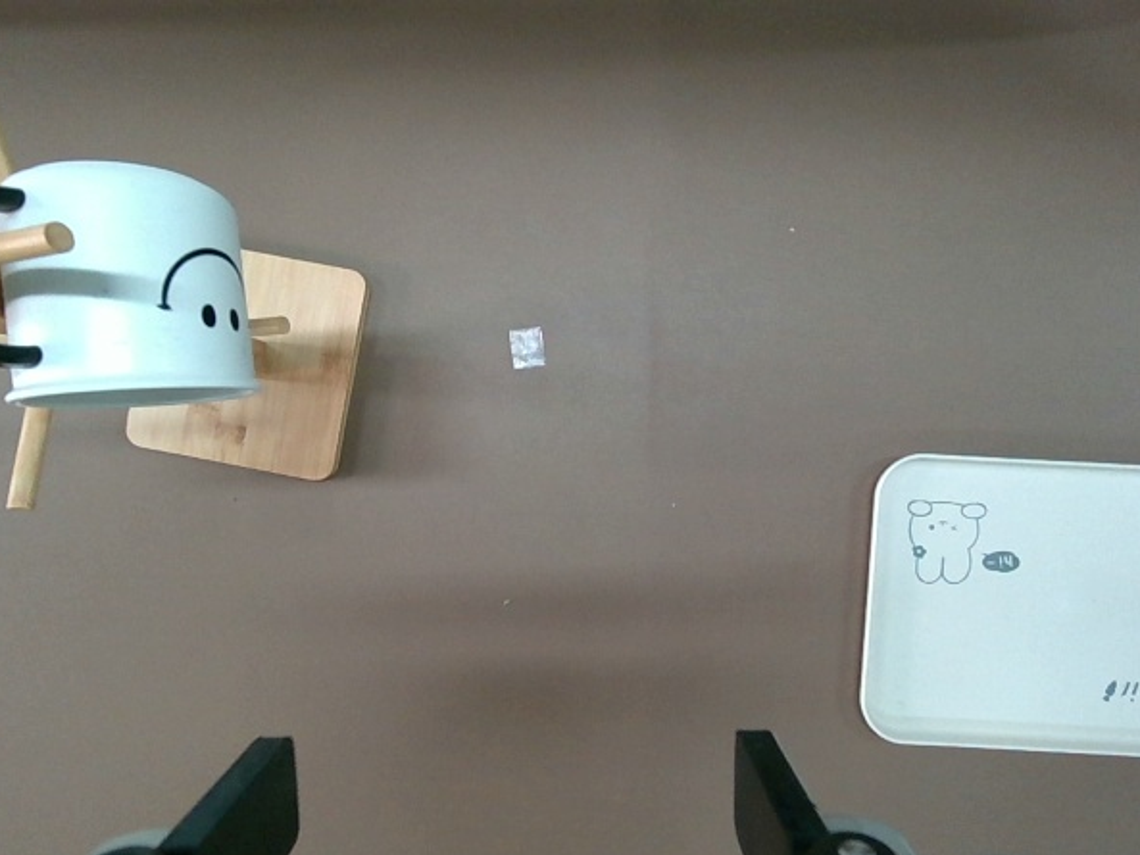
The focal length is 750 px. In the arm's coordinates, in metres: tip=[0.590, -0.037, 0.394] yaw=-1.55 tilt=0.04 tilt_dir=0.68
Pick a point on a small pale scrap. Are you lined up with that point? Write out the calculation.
Small pale scrap: pixel (525, 341)
Spot straight below the gripper: (569, 523)
Offset right in the image: about -0.030 m
Offset up in the image: about 0.139 m
Image right, in the arm's axes = (cos(yaw), sin(yaw)) = (cos(-1.55), sin(-1.55)) = (0.021, -1.000)
Image up, in the arm's axes = (-sin(yaw), cos(yaw)) = (1.000, 0.021)
Move = offset right * image right + offset up * image up = -0.030 * (0.021, -1.000) + 0.139 * (1.000, 0.021) = (0.138, 0.033) m
New position = tip + move = (0.590, -0.037) + (0.138, 0.033) = (0.728, -0.004) m
Distance to move = sqrt(0.138^2 + 0.033^2) = 0.142 m
Lined up (within 0.02 m)? 0.142 >= 0.02, so no
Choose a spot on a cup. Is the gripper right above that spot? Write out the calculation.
Cup: pixel (131, 317)
Spot straight below the gripper: (569, 523)
Offset right in the image: about -0.155 m
Offset up in the image: about 0.116 m
Image right, in the arm's axes = (cos(yaw), sin(yaw)) = (cos(-1.55), sin(-1.55)) = (0.021, -1.000)
Image up, in the arm's axes = (-sin(yaw), cos(yaw)) = (1.000, 0.021)
Move = offset right * image right + offset up * image up = -0.155 * (0.021, -1.000) + 0.116 * (1.000, 0.021) = (0.113, 0.157) m
New position = tip + move = (0.590, -0.037) + (0.113, 0.157) = (0.703, 0.120) m
Distance to move = sqrt(0.113^2 + 0.157^2) = 0.193 m
Lined up (within 0.02 m)? 0.193 >= 0.02, so no
